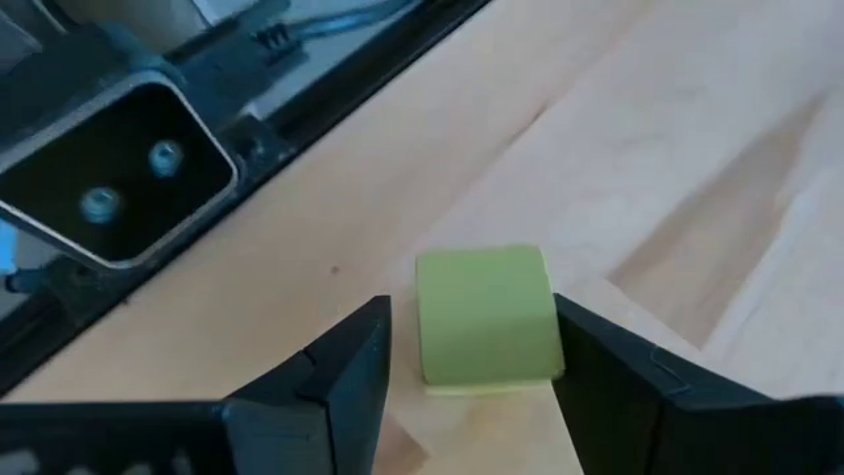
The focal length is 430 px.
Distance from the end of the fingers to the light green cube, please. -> About 15 millimetres.
